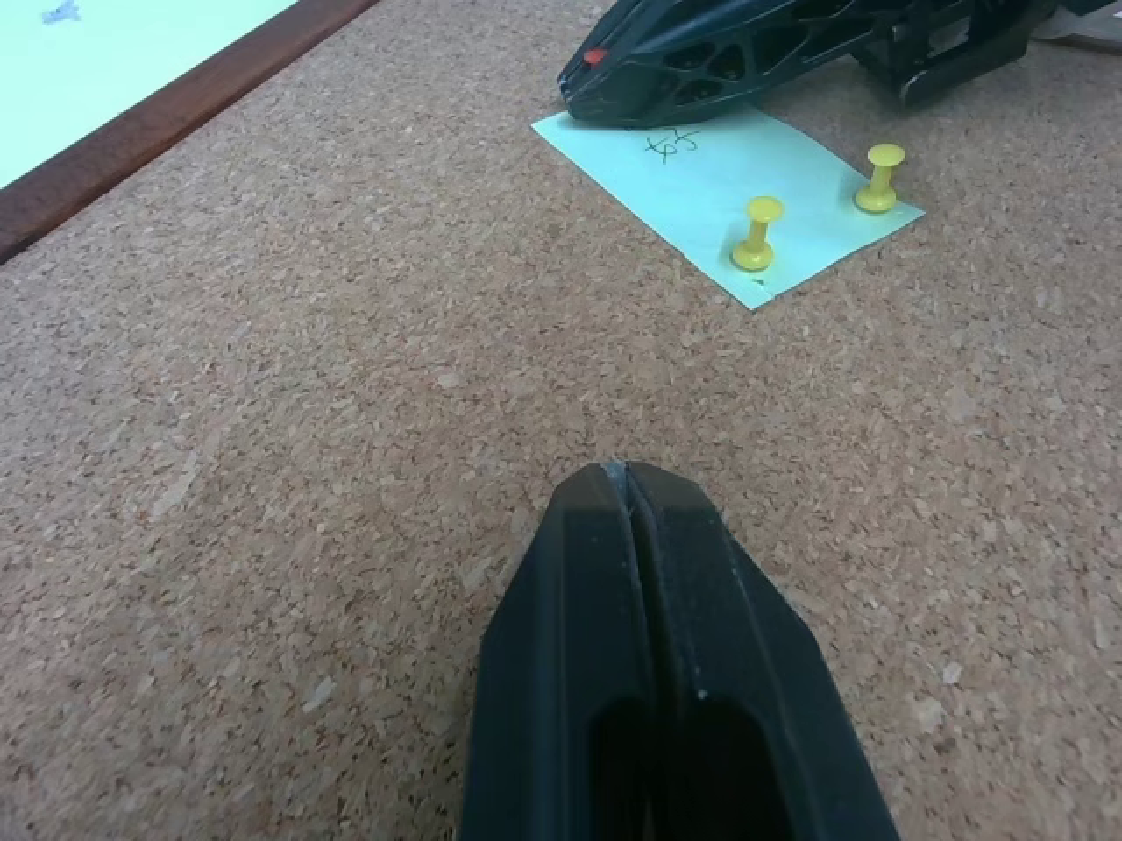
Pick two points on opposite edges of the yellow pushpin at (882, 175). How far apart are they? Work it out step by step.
Physical span ≈ 1.3 cm
Edges: (871, 210), (893, 144)
Span in the image = √((893 − 871)² + (210 − 144)²) = 70 px
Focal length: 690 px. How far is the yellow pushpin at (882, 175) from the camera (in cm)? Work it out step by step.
Depth = focal length × physical span ÷ span in the image = 690 × 1.3 ÷ 70 = 12.8 cm
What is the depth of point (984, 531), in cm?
10.1
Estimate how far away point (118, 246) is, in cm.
13.9
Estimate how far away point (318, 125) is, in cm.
16.4
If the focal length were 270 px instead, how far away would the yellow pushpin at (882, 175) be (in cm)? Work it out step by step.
Depth = focal length × physical span ÷ span in the image = 270 × 1.3 ÷ 70 = 5.0 cm
